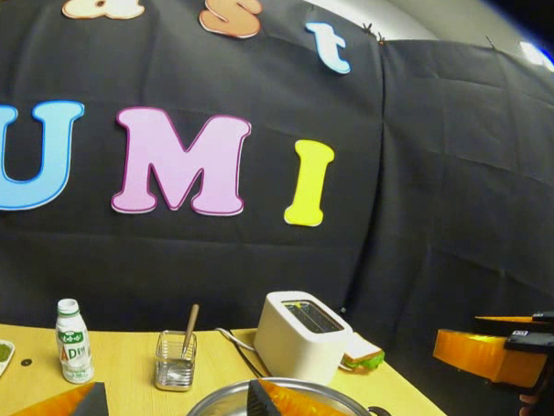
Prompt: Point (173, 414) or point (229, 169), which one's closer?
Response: Point (173, 414).

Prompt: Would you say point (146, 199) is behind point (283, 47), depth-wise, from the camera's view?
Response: No.

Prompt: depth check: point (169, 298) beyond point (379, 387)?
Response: Yes.

